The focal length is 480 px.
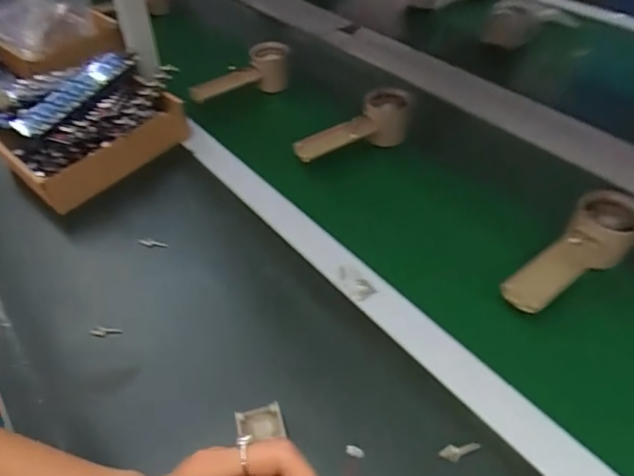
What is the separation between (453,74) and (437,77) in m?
0.027

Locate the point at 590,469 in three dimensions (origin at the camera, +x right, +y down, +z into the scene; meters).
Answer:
(0.203, 0.173, 0.375)

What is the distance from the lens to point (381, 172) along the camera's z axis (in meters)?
0.641

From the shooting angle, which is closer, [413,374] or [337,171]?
[413,374]

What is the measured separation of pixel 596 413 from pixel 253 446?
1.724ft

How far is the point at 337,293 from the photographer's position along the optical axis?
463mm

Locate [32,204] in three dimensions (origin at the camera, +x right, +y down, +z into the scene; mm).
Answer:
(-351, -41, 567)

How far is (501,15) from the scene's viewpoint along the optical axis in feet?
2.613

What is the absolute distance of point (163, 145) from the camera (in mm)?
598

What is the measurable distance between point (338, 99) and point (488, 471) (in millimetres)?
536

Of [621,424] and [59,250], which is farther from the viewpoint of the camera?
[621,424]

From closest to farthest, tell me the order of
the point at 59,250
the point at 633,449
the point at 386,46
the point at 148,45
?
the point at 59,250
the point at 633,449
the point at 148,45
the point at 386,46

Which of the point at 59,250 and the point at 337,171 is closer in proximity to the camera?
the point at 59,250

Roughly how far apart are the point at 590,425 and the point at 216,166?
562 millimetres

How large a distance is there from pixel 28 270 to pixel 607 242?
1.965 ft

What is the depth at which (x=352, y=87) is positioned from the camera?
744 millimetres

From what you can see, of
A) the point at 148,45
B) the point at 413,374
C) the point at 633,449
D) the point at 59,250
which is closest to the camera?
the point at 413,374

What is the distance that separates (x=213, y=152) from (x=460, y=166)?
327 millimetres

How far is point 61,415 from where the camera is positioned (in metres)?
0.410

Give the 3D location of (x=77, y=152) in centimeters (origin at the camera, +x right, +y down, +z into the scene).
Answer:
(-28.5, -10.1, 55.2)

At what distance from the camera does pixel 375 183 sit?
644 millimetres

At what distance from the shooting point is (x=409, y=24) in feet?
3.323

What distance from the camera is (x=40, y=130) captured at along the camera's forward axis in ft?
1.708
